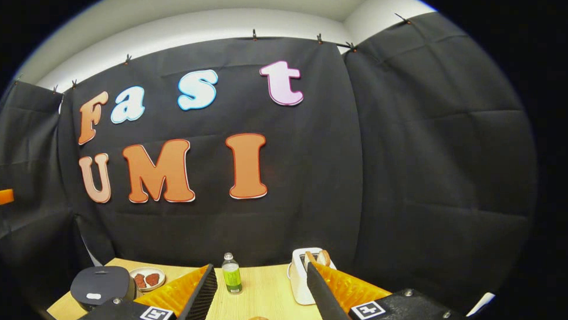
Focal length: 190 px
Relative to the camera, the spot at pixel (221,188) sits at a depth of 77 cm.
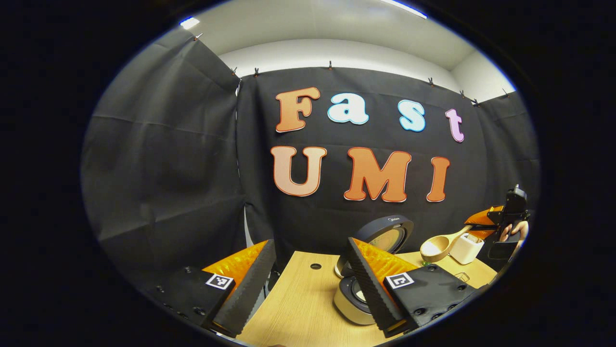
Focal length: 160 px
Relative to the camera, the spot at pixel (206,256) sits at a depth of 52 cm.
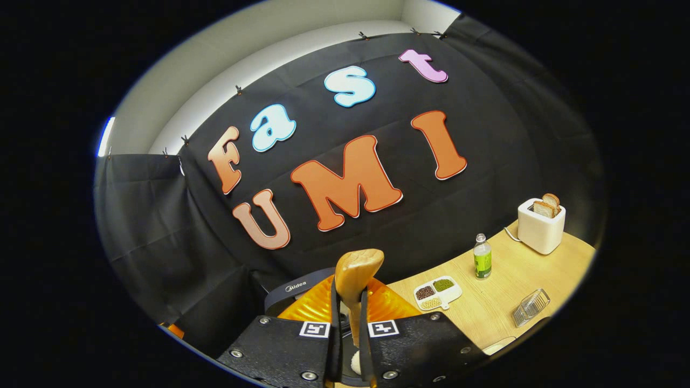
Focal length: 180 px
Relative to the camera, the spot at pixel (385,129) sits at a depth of 59 cm.
